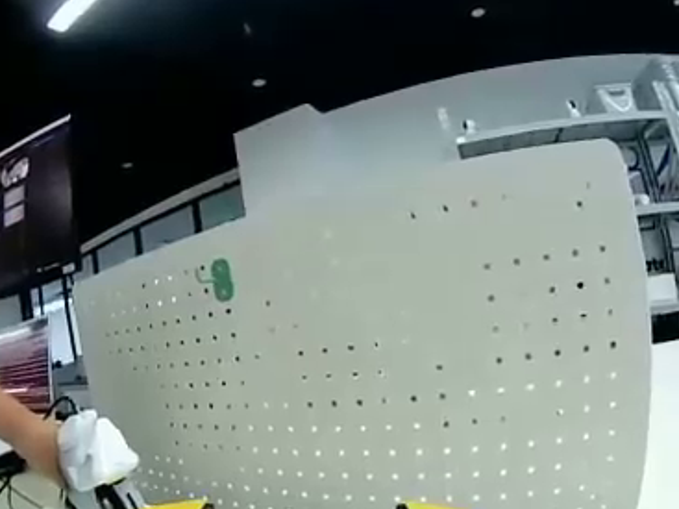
checking depth order, the mounting plate seen at (424, 367) or the green tag seen at (221, 278) nearer the camera?
A. the green tag B. the mounting plate
Answer:
B.
Could you estimate how much farther pixel (574, 65) is from the camera than pixel (234, 304)?
A. 99 cm B. 201 cm
Answer:
B.
Which one is closer up, pixel (2, 141) or pixel (555, 459)?
A. pixel (555, 459) B. pixel (2, 141)
Answer:
A.
Distance, the mounting plate seen at (424, 367) to pixel (574, 65)?
A. 85 cm B. 319 cm C. 165 cm D. 44 cm
Answer:
B.
At what distance from the camera does pixel (295, 495) appear?
A. 36 cm B. 24 cm
Answer:
A.
